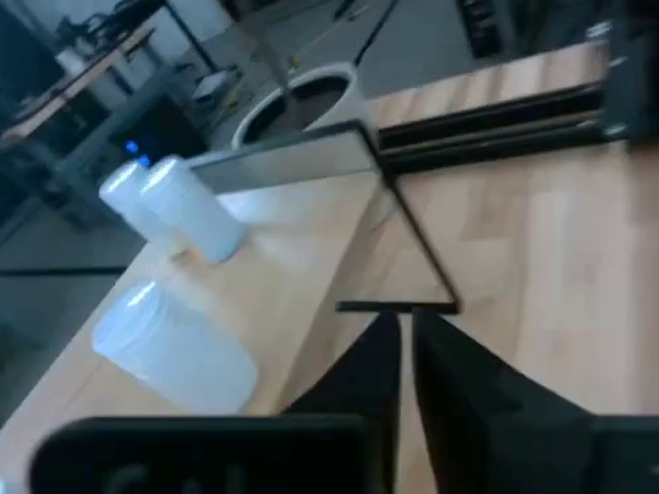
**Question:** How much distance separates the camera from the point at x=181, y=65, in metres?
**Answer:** Approximately 3.929 m.

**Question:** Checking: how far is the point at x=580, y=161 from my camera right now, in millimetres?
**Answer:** Approximately 381 mm.

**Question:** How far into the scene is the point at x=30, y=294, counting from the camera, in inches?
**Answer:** Approximately 114.3 in.

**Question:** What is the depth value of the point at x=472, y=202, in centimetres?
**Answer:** Approximately 41.6 cm.

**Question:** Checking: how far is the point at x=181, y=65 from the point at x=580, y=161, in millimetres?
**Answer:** Approximately 4125 mm.

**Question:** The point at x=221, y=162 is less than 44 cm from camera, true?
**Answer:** Yes.

